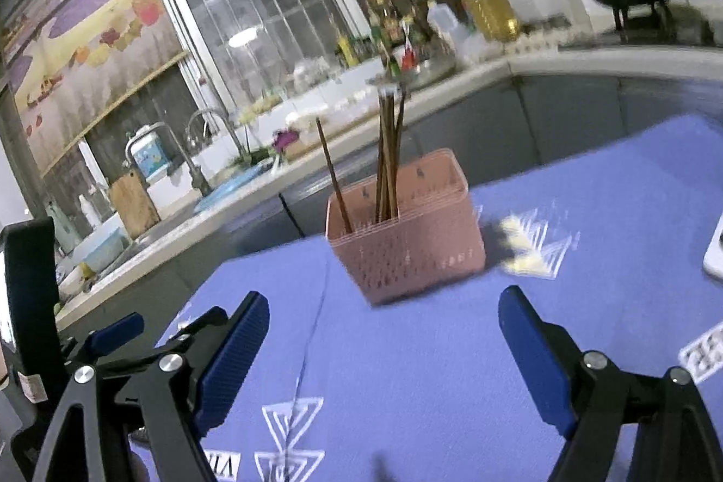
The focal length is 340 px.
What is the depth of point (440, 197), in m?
0.390
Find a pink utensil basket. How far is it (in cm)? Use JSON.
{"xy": [433, 245], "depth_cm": 36.8}
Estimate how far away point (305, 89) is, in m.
1.273
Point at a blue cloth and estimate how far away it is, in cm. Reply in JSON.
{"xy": [415, 434], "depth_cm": 23.6}
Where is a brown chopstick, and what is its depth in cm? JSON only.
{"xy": [337, 189], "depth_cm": 42.7}
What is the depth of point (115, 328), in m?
0.179
